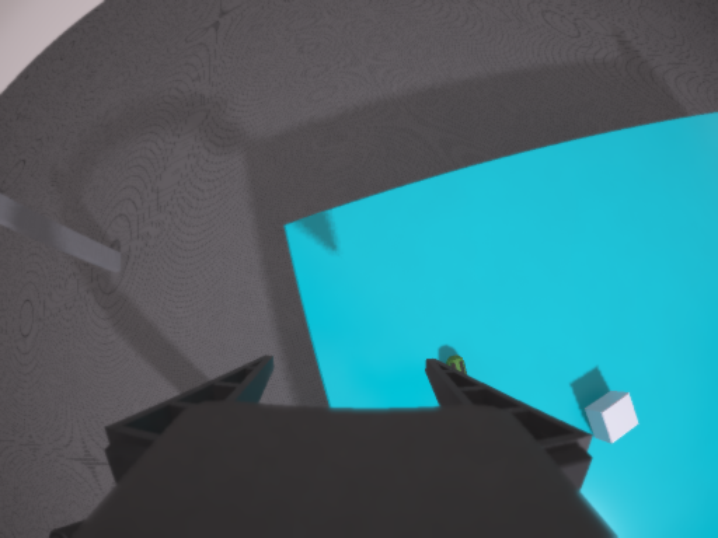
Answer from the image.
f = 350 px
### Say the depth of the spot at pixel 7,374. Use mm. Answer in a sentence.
The spot at pixel 7,374 is at a depth of 1196 millimetres.

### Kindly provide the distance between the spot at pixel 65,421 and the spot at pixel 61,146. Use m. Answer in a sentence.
The vector from the spot at pixel 65,421 to the spot at pixel 61,146 has a length of 1.700 metres.

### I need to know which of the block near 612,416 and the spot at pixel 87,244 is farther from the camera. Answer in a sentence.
Looking at the block near 612,416 and the spot at pixel 87,244, the one further back is the spot at pixel 87,244.

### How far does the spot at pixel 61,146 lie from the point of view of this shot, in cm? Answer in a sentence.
In this image, the depth of the spot at pixel 61,146 is roughly 157.5 centimetres.

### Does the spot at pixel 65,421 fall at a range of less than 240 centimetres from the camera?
yes

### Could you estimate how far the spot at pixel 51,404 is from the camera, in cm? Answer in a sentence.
The camera sees the spot at pixel 51,404 at a depth of 110.0 centimetres.

